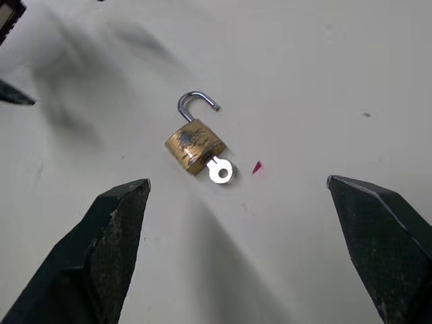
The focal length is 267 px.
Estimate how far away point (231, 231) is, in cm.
12.6
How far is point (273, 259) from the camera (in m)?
0.114
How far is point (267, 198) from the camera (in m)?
0.127
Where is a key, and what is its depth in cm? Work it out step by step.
Location: (220, 171)
Endpoints: (207, 167), (233, 175)
Span in pixels = sqrt((233 - 207)^2 + (175 - 167)^2) = 27 px
Physical span: about 1.5 cm
Distance from the camera = focal length * physical span / span in pixels = 267 * 1.5 / 27 = 14.8 cm
